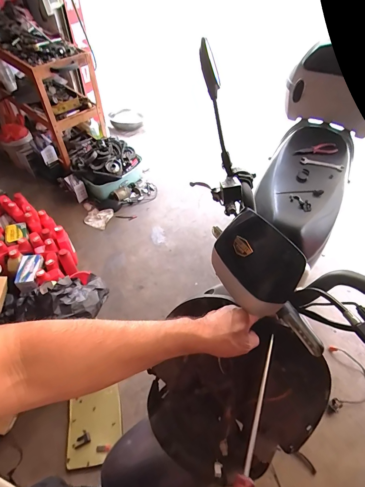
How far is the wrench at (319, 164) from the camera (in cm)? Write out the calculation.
Edges: (300, 160), (342, 169)
Actual size parallel to the image plane ≈ 16.3 cm
Size in the image = √((342 − 300)² + (169 − 160)²) = 43 px
Focal length ≈ 290 px
Distance from the camera = focal length × actual size ÷ size in the image = 290 × 16.3 ÷ 43 = 109.9 cm
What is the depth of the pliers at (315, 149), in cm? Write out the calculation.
Edges: (294, 152), (338, 151)
Actual size parallel to the image plane ≈ 16.8 cm
Size in the image = √((338 − 294)² + (152 − 151)²) = 44 px
Distance from the camera = focal length × actual size ÷ size in the image = 290 × 16.8 ÷ 44 = 110.7 cm
